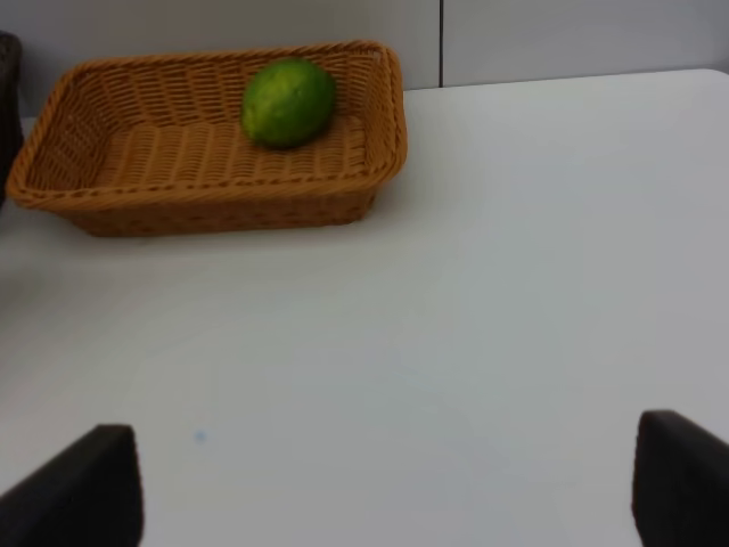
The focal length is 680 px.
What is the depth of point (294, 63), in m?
0.594
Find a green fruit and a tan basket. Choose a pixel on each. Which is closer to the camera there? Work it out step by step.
Green fruit: at (289, 97), depth ≈ 57.8 cm
Tan basket: at (138, 148), depth ≈ 64.3 cm
Comparison: 57.8 < 64.3
Answer: green fruit
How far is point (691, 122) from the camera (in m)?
0.621
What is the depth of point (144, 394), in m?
0.450
